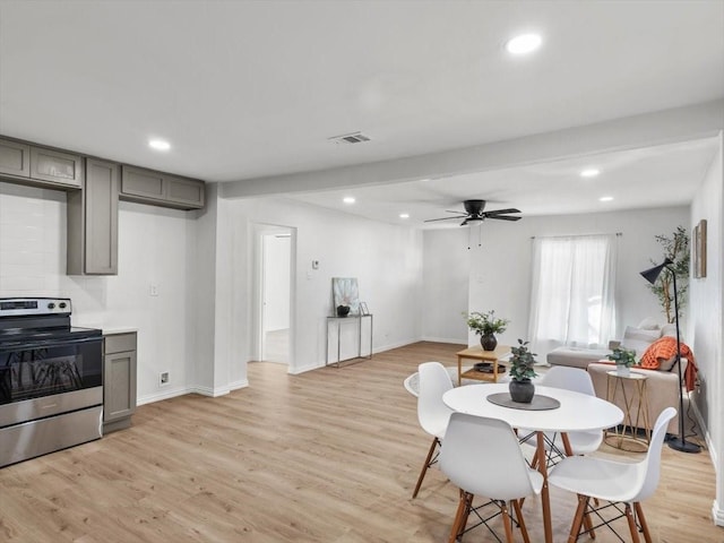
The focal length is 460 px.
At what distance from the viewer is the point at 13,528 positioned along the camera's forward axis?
8.50 feet

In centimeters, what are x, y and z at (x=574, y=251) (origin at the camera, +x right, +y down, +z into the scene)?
(351, -33, 760)

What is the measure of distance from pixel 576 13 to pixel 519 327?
22.6ft

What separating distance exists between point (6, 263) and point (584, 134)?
4743 mm

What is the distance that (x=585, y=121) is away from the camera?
3.13m

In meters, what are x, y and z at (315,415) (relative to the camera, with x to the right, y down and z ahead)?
(-0.48, 1.49, 4.73)

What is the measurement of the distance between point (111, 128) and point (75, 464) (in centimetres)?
254

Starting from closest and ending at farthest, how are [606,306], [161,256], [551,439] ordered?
[551,439]
[161,256]
[606,306]

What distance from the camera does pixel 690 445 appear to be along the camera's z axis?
3949 mm

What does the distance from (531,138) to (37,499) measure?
13.7 feet

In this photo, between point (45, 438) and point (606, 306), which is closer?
point (45, 438)

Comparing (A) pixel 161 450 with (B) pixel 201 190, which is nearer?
(A) pixel 161 450

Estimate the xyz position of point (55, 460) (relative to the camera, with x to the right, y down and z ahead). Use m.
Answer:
(-2.36, 1.46, 3.54)

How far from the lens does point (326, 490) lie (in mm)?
3084

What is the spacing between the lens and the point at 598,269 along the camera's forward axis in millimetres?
7355

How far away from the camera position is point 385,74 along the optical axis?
2447 millimetres

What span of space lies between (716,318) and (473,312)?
16.2 feet

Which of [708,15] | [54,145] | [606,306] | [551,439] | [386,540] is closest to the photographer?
[708,15]

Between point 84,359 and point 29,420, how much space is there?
0.57 meters

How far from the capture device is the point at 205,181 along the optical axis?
537 centimetres

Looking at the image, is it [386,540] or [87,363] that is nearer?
[386,540]

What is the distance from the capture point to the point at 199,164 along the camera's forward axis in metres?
4.51

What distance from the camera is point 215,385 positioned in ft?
17.7
